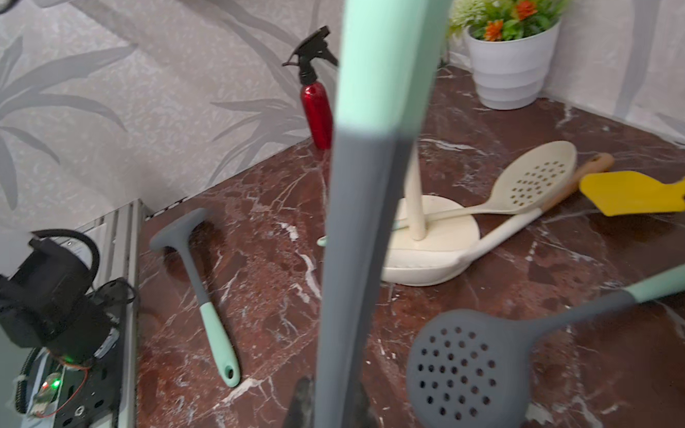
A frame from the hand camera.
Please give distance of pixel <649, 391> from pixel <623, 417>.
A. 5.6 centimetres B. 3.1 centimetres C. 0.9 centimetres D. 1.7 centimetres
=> B
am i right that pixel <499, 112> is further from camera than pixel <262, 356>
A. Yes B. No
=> A
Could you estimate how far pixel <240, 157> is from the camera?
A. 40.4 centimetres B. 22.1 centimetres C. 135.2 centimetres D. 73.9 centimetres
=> D
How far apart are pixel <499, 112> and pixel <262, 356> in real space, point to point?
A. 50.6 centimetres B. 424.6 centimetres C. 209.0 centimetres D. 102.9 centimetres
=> A
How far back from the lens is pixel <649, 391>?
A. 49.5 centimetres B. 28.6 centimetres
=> B
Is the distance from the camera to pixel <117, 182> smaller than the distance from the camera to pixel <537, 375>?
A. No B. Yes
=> A
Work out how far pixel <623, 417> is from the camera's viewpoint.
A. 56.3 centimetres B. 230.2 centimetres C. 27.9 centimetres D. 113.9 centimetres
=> C
